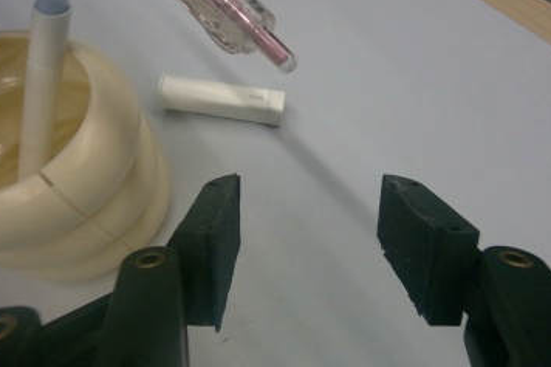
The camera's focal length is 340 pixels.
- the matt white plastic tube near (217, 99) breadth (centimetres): 2.2
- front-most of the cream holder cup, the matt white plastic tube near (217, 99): cream holder cup
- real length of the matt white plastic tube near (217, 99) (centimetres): 8.6
